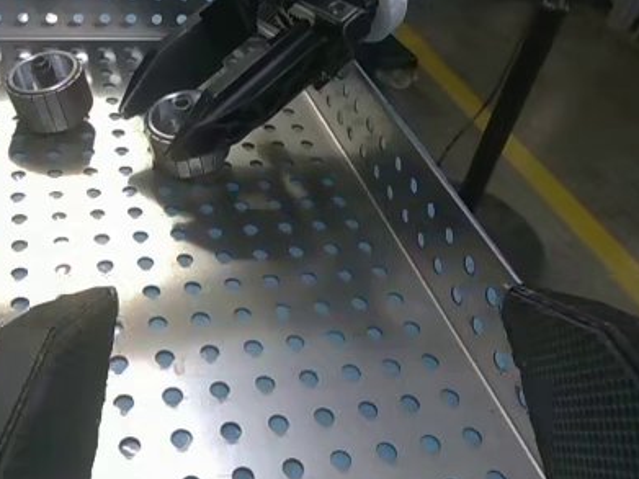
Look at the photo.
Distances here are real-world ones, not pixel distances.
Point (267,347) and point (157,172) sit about 4.1 in from each other.
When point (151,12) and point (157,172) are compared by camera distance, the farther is point (151,12).
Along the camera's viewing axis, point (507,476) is 7.7 in out.
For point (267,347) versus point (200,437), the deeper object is point (267,347).
